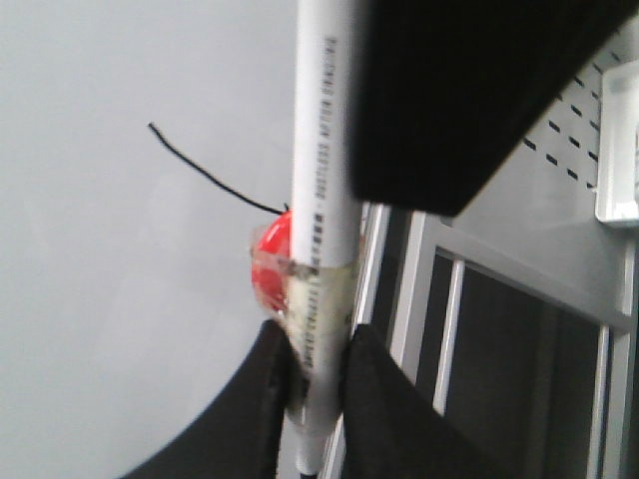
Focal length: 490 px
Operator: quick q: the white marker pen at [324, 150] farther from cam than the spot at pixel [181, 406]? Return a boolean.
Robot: false
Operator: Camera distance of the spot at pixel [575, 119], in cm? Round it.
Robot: 56
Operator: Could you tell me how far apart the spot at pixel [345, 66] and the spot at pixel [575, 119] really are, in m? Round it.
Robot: 0.57
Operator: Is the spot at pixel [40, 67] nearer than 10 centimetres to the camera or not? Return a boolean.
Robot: false
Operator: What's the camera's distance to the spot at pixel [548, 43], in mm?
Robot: 68
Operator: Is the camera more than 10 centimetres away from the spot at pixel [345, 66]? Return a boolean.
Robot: false
